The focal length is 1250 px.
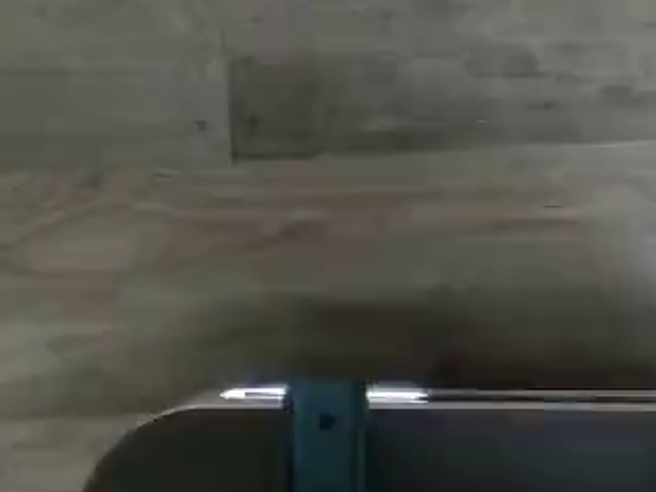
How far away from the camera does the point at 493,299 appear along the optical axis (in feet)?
3.201

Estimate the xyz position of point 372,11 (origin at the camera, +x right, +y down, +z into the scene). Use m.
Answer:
(0.035, -0.186, 0.988)

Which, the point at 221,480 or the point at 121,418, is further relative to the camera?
the point at 121,418

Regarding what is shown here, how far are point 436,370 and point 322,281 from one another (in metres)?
0.115

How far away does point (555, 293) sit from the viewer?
969 millimetres

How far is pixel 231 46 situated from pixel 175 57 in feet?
0.149

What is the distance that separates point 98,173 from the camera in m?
1.018

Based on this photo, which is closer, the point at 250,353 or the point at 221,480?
the point at 221,480

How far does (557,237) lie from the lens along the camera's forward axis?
0.968 m

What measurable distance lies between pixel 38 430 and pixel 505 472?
1.609 ft

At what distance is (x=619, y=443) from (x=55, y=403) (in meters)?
0.527

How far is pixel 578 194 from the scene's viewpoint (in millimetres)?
966

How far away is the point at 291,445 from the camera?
64.4 centimetres

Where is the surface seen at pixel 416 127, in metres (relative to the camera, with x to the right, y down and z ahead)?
(0.069, -0.093, 0.983)

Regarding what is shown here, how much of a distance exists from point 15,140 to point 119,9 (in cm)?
13.2

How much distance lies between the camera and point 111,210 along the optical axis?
1017 millimetres

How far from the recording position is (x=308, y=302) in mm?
996

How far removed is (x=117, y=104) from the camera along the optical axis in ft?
3.333

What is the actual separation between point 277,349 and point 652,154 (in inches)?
13.14

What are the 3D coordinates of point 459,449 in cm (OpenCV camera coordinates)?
(6.9, 10.7, 65.9)

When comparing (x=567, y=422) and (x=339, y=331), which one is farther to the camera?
(x=339, y=331)
